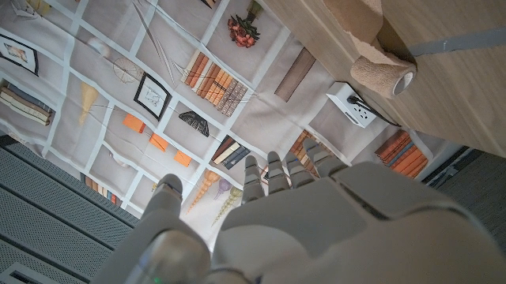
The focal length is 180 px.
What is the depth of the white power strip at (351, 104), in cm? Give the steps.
Physical size ≈ 15.2 cm
Endpoints: (332, 85), (369, 123)
Apparent size = √((369 - 332)² + (123 - 85)²) = 53 px
Distance = focal length × physical size / apparent size = 180 × 15.2 / 53 = 51.6 cm
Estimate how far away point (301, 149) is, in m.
0.622
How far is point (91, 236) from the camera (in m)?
1.178
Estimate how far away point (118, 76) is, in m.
0.554
